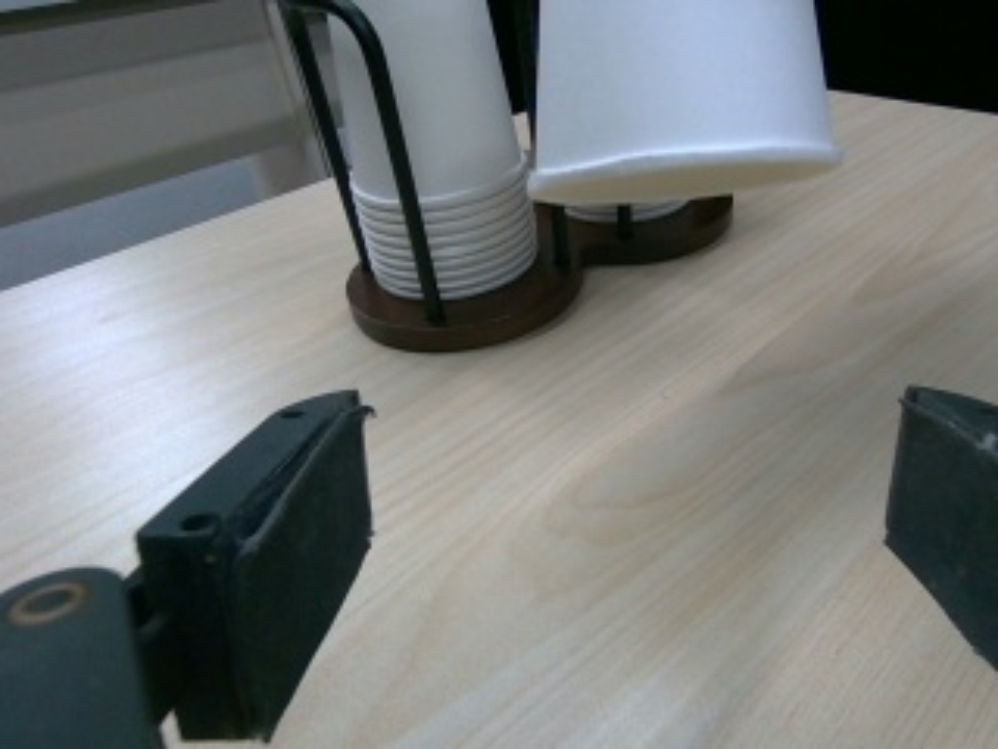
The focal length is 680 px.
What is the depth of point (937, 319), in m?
0.263
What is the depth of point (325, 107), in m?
0.267
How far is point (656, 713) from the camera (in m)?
0.149
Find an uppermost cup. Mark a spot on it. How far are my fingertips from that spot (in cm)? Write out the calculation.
Where the fingertips would meet: at (638, 413), depth ≈ 11.2 cm
Uppermost cup: at (681, 88), depth ≈ 14.0 cm
Forward = object depth − fingertip depth = 14.0 − 11.2 = 2.8 cm
Right of the fingertips ≈ 1.2 cm
Down from the fingertips ≈ -6.6 cm
Straight-line distance = √(forward² + right² + down²) = √(2.8² + 1.2² + (-6.6)²) = 7.3 cm
